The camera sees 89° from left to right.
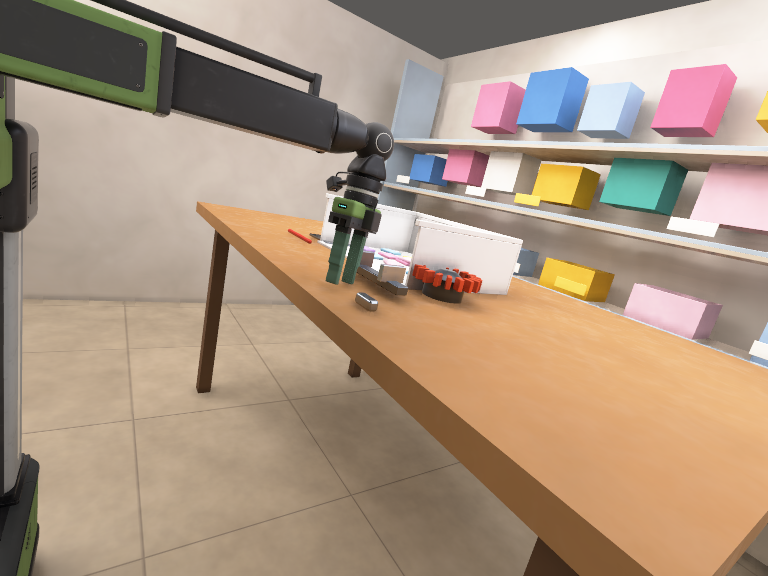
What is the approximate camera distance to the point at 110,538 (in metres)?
1.004

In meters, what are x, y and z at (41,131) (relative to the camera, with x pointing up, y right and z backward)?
(0.801, -1.752, -2.007)

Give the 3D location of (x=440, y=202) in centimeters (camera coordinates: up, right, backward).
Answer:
(62.7, 41.4, -287.6)

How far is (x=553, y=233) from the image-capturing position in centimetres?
213.8

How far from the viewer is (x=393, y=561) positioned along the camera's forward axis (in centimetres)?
111.8

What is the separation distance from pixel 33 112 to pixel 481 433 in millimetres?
2653

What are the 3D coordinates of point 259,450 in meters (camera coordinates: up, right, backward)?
(-0.594, -0.455, -1.434)

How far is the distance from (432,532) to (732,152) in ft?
5.002

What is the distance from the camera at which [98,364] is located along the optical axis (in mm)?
1733

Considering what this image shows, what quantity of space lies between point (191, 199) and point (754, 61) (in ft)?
9.258

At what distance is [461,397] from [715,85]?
5.708ft

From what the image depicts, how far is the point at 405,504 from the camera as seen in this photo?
133.7 centimetres

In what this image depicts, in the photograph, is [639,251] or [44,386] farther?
[639,251]

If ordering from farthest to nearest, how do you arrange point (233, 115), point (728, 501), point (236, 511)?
point (236, 511) > point (233, 115) > point (728, 501)

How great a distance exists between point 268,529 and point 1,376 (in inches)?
30.54

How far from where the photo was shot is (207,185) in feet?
8.204

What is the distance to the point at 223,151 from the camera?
8.168 ft

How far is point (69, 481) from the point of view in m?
1.137

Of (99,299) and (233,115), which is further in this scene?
(99,299)

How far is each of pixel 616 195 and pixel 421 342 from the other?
4.813ft

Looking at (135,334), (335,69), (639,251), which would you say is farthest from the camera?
(335,69)

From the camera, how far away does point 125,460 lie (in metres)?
1.255
